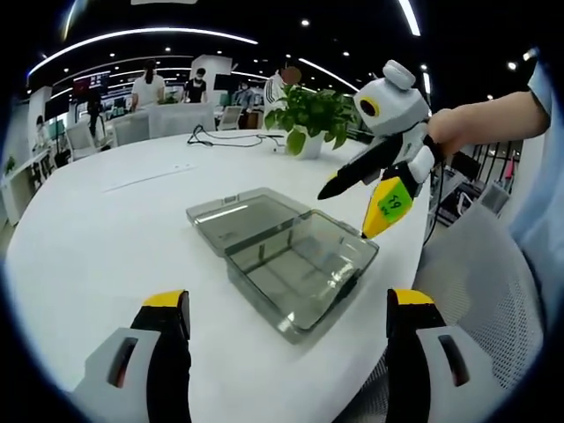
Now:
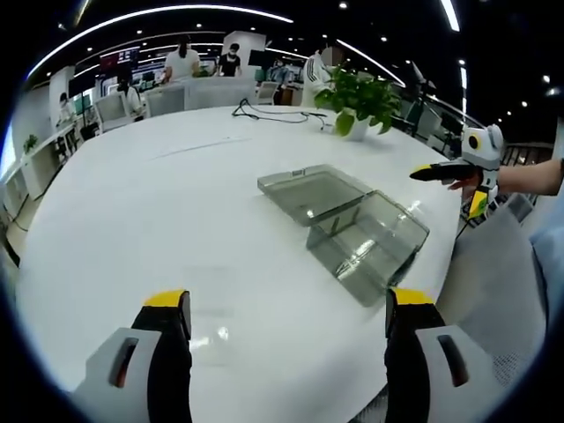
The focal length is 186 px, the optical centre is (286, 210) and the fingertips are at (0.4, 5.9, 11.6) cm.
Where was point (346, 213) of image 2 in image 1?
[277, 238]
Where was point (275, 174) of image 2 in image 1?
[205, 204]
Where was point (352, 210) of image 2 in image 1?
[285, 234]
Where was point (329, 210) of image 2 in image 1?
[249, 237]
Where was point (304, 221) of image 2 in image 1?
[220, 251]
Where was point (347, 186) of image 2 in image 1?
[286, 208]
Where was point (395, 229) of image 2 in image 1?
[338, 250]
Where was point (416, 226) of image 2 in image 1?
[363, 243]
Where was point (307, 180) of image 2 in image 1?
[242, 205]
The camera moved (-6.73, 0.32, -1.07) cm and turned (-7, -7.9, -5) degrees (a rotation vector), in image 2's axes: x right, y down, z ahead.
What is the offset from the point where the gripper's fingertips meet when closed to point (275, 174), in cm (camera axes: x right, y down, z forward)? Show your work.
Same point in image 1: (205, 204)
Lens distortion: too large to triangulate
Estimated depth: about 29.7 cm
Right of the camera: about -1.9 cm
Down from the camera: about -5.7 cm
From the fingertips = (right, down, depth) - fingertips = (-1.9, -5.7, 29.7) - (0.4, 5.9, 11.6) = (-2.3, -11.6, 18.1) cm
Between the fingers? no
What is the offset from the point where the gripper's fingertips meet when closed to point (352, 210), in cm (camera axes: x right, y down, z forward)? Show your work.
Same point in image 1: (285, 234)
Lens distortion: too large to triangulate
Estimated depth: about 26.2 cm
Right of the camera: about 9.7 cm
Down from the camera: about 0.0 cm
From the fingertips = (right, down, depth) - fingertips = (9.7, 0.0, 26.2) - (0.4, 5.9, 11.6) = (9.3, -5.9, 14.6) cm
Between the fingers? no
